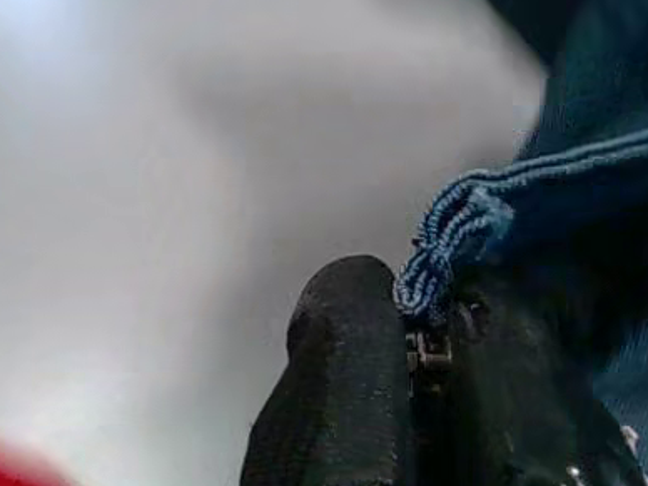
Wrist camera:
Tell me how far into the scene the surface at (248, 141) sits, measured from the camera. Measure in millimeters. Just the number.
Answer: 279
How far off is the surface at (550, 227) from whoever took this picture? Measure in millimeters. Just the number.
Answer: 89
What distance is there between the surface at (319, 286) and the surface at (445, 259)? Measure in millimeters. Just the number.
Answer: 15
